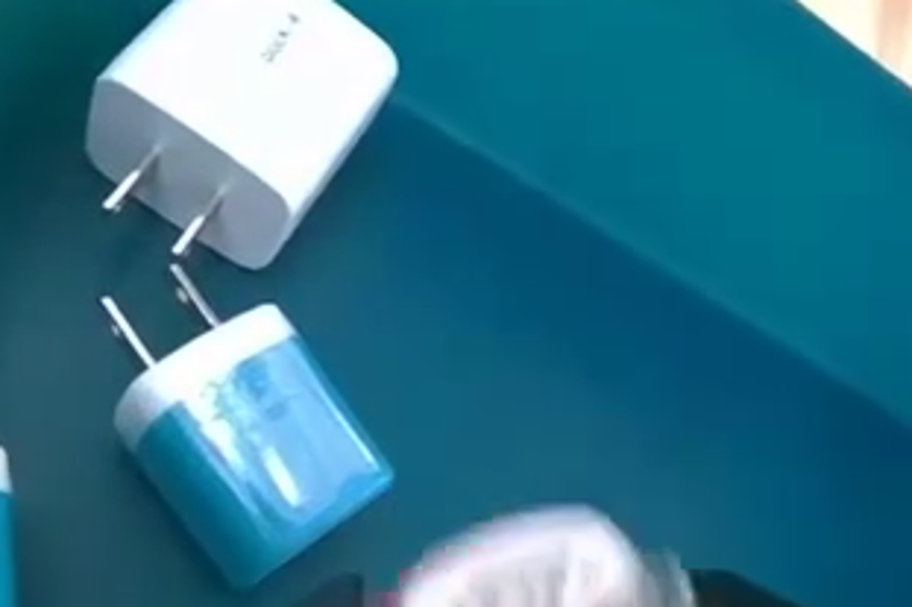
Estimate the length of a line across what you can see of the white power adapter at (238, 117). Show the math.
True size ≈ 3.8 cm
Edge pixels: (135, 42), (327, 182)
Size in pixels = √((327 − 135)² + (182 − 42)²) = 238 px
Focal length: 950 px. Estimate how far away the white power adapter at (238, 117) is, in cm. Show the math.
Distance = focal length × true size / size in pixels = 950 × 3.8 / 238 = 15.2 cm
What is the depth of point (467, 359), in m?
0.202
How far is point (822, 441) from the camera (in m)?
0.242
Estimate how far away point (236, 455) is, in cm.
14.5
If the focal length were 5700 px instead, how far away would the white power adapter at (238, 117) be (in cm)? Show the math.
Distance = focal length × true size / size in pixels = 5700 × 3.8 / 238 = 91.0 cm
